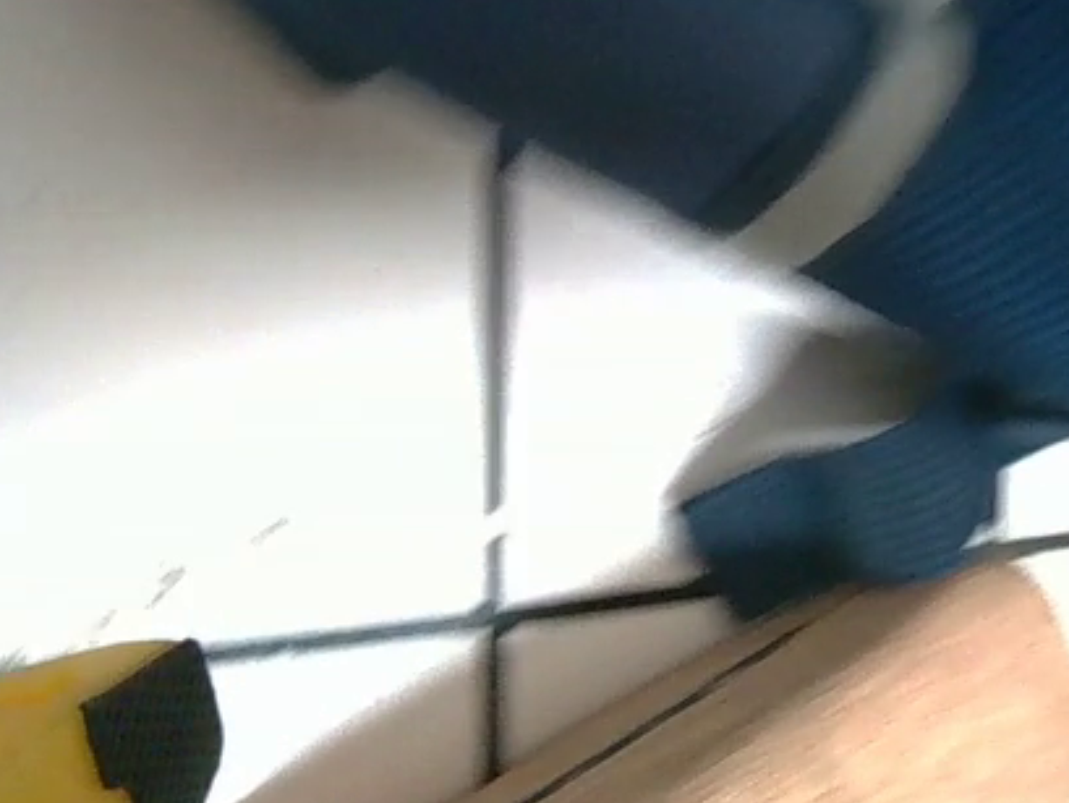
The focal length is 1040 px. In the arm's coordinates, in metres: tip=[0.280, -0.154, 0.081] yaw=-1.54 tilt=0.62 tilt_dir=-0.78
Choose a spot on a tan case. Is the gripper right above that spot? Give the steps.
Tan case: pixel (774, 788)
Where the gripper would land: (487, 529)
Gap right in the image: about 0.029 m
Gap up in the image: about -0.032 m
Image right, in the arm's axes = (cos(yaw), sin(yaw)) = (cos(-1.54), sin(-1.54)) = (0.031, -1.000)
Image up, in the arm's axes = (-sin(yaw), cos(yaw)) = (1.000, 0.031)
Move = gap right * image right + gap up * image up = 0.029 * (0.031, -1.000) + (-0.032) * (1.000, 0.031) = (-0.031, -0.030) m
New position = tip + move = (0.280, -0.154) + (-0.031, -0.030) = (0.249, -0.184) m
Length of the move = sqrt((-0.031)^2 + (-0.030)^2) = 0.043 m
Lined up (within 0.02 m)? 0.043 >= 0.02, so no
